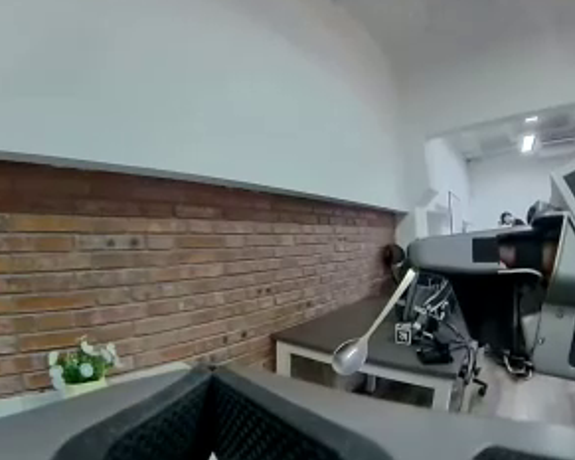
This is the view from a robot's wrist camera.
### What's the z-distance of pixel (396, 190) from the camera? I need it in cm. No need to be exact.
approx. 248 cm

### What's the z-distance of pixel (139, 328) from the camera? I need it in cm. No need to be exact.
approx. 86 cm

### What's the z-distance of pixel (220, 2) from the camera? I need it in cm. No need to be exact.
approx. 109 cm

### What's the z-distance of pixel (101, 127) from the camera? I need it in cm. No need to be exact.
approx. 68 cm

